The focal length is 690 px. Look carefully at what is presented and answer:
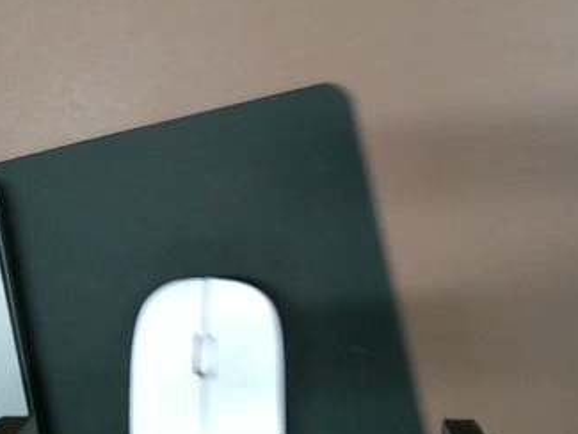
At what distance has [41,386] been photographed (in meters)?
0.29

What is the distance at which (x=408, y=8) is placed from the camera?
27.0cm

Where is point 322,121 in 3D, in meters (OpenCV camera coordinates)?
(0.013, -0.038, 0.274)

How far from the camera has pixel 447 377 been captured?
0.932 feet

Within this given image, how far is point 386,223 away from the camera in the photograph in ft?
0.91

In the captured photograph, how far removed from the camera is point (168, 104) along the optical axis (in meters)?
0.28

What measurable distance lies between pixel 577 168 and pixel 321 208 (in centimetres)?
10.3

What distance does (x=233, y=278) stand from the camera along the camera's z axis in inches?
11.07

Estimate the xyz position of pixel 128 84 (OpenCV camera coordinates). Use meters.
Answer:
(-0.065, -0.054, 0.276)

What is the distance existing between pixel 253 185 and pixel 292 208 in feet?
0.06

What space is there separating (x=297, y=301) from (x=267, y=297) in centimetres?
1.4

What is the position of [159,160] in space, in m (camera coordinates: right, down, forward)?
(-0.053, -0.023, 0.278)

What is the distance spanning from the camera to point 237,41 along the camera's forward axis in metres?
0.27

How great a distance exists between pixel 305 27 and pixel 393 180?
70mm

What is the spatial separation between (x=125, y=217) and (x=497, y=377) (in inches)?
6.49

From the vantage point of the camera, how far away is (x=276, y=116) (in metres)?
0.28

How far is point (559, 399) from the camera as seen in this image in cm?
28.4

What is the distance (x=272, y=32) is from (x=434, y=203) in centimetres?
9.4
